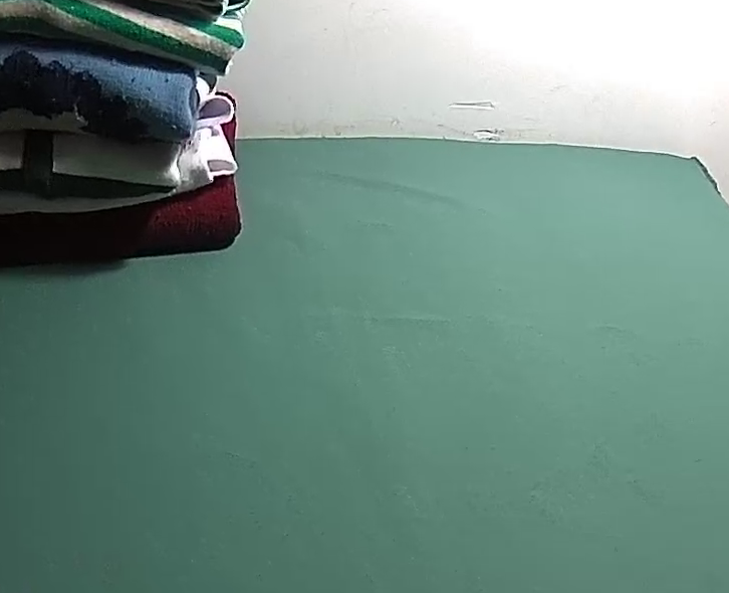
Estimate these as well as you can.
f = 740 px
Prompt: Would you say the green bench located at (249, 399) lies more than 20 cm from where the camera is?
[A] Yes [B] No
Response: [A] Yes

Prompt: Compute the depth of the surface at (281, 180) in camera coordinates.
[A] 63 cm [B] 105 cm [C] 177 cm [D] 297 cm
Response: [A] 63 cm

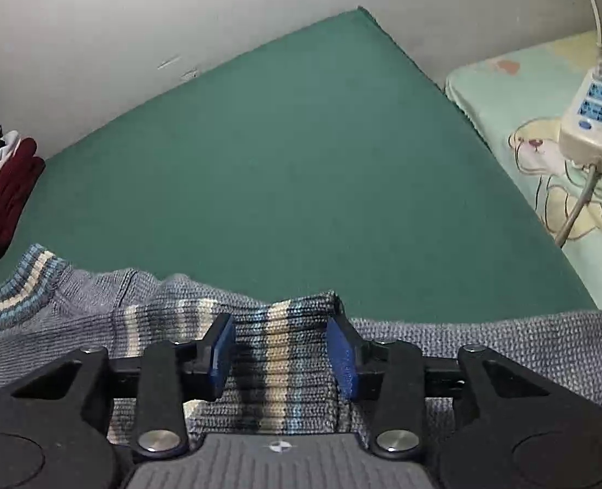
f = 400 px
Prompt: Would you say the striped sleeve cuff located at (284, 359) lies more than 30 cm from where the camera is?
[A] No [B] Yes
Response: [A] No

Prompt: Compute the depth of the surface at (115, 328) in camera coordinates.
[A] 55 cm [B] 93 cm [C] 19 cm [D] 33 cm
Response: [C] 19 cm

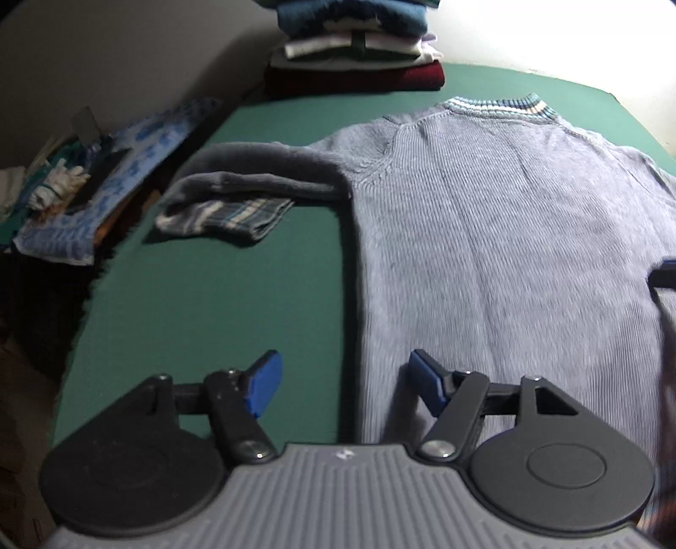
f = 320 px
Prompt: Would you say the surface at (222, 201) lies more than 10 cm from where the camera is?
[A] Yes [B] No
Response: [A] Yes

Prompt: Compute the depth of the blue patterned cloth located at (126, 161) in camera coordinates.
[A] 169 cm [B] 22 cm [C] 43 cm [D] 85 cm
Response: [C] 43 cm

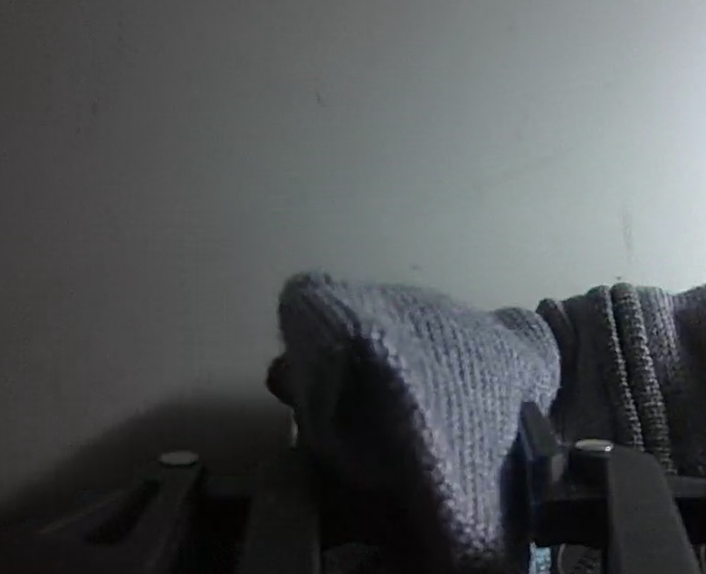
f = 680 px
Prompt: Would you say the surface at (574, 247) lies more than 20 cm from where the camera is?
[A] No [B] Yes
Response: [B] Yes

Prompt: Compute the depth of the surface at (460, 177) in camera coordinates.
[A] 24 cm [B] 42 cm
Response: [B] 42 cm

